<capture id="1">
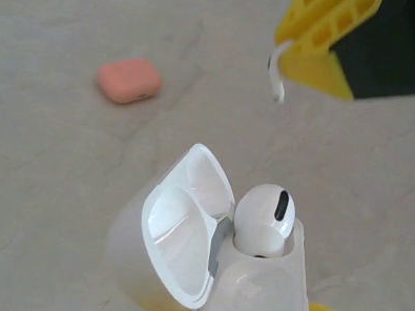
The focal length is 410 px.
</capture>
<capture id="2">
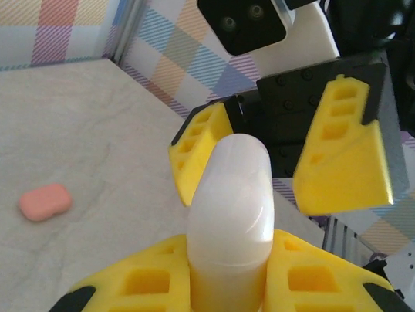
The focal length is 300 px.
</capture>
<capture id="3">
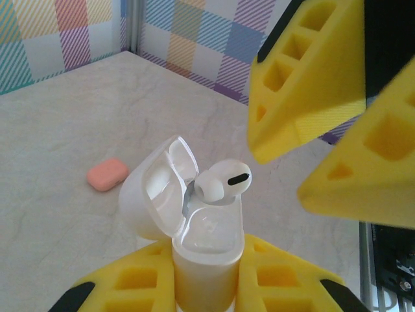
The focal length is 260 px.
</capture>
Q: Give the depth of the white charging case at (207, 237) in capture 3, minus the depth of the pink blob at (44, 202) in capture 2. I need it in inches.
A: -12.5 inches
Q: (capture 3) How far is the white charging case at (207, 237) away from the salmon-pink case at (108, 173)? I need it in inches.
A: 13.5 inches
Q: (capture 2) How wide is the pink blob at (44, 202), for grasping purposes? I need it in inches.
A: 1.7 inches
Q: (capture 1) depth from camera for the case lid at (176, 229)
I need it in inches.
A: 3.2 inches
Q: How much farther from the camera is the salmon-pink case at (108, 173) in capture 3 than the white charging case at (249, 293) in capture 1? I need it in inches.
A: 12.1 inches
